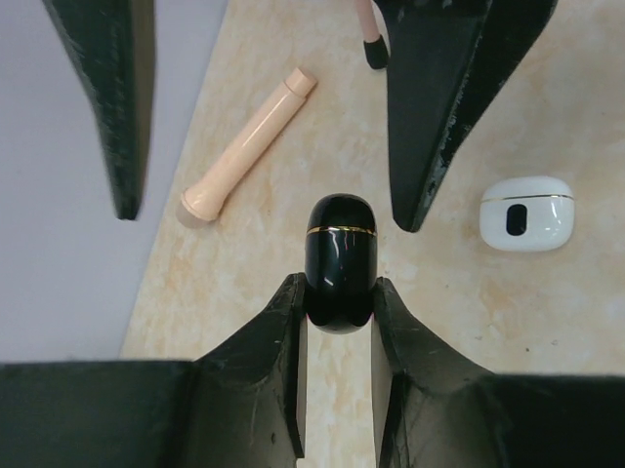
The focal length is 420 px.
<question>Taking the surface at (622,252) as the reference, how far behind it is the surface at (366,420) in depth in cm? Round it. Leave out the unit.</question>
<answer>10</answer>
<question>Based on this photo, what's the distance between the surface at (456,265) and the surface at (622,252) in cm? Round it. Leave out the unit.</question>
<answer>10</answer>
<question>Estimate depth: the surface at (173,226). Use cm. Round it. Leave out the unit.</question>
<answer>62</answer>
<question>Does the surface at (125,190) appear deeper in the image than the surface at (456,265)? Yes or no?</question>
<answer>No</answer>
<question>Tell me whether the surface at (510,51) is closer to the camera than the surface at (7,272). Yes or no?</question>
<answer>Yes</answer>
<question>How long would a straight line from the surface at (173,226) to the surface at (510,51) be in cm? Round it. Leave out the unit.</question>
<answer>57</answer>
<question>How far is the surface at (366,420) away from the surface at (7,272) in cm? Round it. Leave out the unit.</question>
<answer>51</answer>
